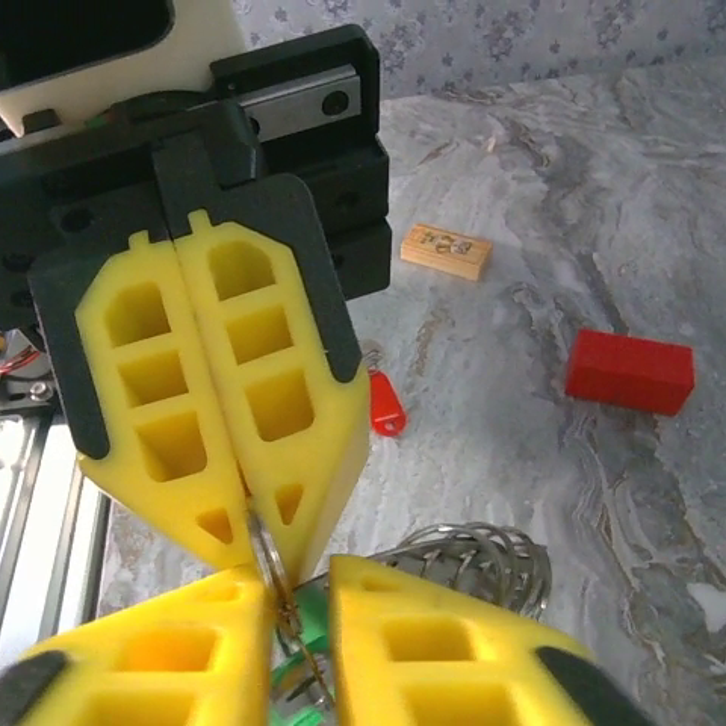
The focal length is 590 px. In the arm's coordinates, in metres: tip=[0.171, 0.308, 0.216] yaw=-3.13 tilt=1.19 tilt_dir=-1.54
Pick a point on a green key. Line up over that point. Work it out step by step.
Green key: at (313, 611)
Going straight down, the gripper lands at: (302, 587)
Offset right in the picture ≈ 0.001 m
Offset up in the picture ≈ -0.001 m
Picture right, in the arm's axes = (cos(yaw), sin(yaw)) = (cos(-3.13), sin(-3.13)) = (-1.000, -0.012)
Picture up, in the arm's axes = (-sin(yaw), cos(yaw)) = (0.012, -1.000)
Move = offset right × picture right + offset up × picture up = 0.001 × (-1.000, -0.012) + (-0.001) × (0.012, -1.000) = (-0.001, 0.001) m
Target = tip + move = (0.171, 0.308) + (-0.001, 0.001) = (0.170, 0.309) m
Distance to move = √((-0.001)² + 0.001²) = 0.001 m
Lined up before the move (within 0.02 m)? 0.001 < 0.02, so yes
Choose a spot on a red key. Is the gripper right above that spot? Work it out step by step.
Red key: at (384, 403)
Going straight down, the gripper lands at: (302, 587)
Offset right in the picture ≈ 0.040 m
Offset up in the picture ≈ 0.184 m
Picture right, in the arm's axes = (cos(yaw), sin(yaw)) = (cos(-3.13), sin(-3.13)) = (-1.000, -0.012)
Picture up, in the arm's axes = (-sin(yaw), cos(yaw)) = (0.012, -1.000)
Move = offset right × picture right + offset up × picture up = 0.040 × (-1.000, -0.012) + 0.184 × (0.012, -1.000) = (-0.038, -0.184) m
Target = tip + move = (0.171, 0.308) + (-0.038, -0.184) = (0.133, 0.124) m
Distance to move = √((-0.038)² + (-0.184)²) = 0.188 m
Lined up (within 0.02 m)? 0.188 ≥ 0.02, so no
